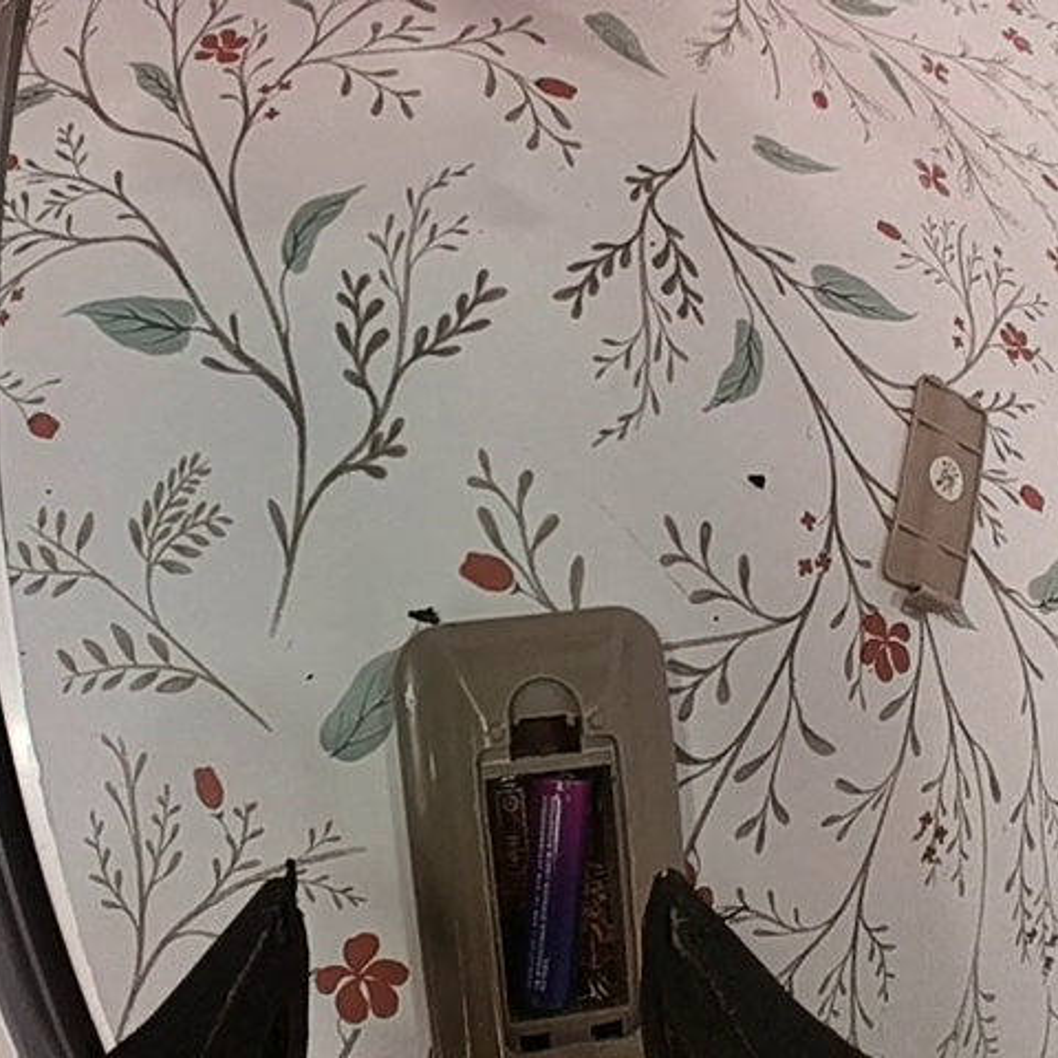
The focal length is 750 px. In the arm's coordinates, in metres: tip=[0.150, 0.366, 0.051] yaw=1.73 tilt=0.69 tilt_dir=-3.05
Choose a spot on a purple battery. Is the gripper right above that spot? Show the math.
Purple battery: at (558, 803)
Where the gripper would land: (464, 873)
Error right in the picture ~ 0.015 m
Error up in the picture ~ 0.012 m
Picture right, in the arm's axes = (cos(yaw), sin(yaw)) = (cos(1.73), sin(1.73)) = (-0.159, 0.987)
Picture up, in the arm's axes = (-sin(yaw), cos(yaw)) = (-0.987, -0.159)
Move = error right * picture right + error up * picture up = 0.015 * (-0.159, 0.987) + 0.012 * (-0.987, -0.159) = (-0.014, 0.013) m
Goal = tip + move = (0.150, 0.366) + (-0.014, 0.013) = (0.136, 0.379) m
Distance to move = sqrt((-0.014)**2 + 0.013**2) = 0.019 m
Lined up (within 0.02 m)? 0.019 < 0.02, so yes
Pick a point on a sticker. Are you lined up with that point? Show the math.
Sticker: at (946, 474)
Where the gripper would land: (464, 873)
Error right in the picture ~ 0.119 m
Error up in the picture ~ 0.076 m
Picture right, in the arm's axes = (cos(yaw), sin(yaw)) = (cos(1.73), sin(1.73)) = (-0.159, 0.987)
Picture up, in the arm's axes = (-sin(yaw), cos(yaw)) = (-0.987, -0.159)
Move = error right * picture right + error up * picture up = 0.119 * (-0.159, 0.987) + 0.076 * (-0.987, -0.159) = (-0.094, 0.105) m
Goal = tip + move = (0.150, 0.366) + (-0.094, 0.105) = (0.056, 0.471) m
Distance to move = sqrt((-0.094)**2 + 0.105**2) = 0.141 m
Lined up (within 0.02 m)? 0.141 >= 0.02, so no
